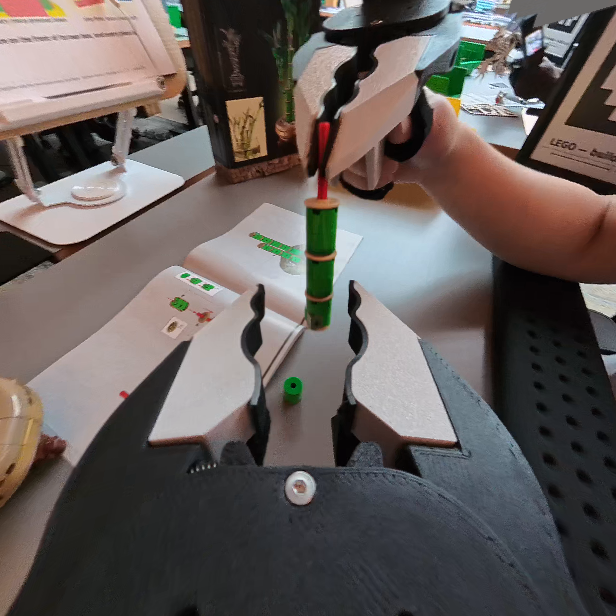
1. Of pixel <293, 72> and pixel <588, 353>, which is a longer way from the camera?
pixel <588, 353>
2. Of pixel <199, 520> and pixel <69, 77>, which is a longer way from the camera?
pixel <69, 77>
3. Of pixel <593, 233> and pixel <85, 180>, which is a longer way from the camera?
pixel <85, 180>
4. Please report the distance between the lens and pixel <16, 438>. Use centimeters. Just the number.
15.5
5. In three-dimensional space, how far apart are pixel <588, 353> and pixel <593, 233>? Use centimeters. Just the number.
13.7
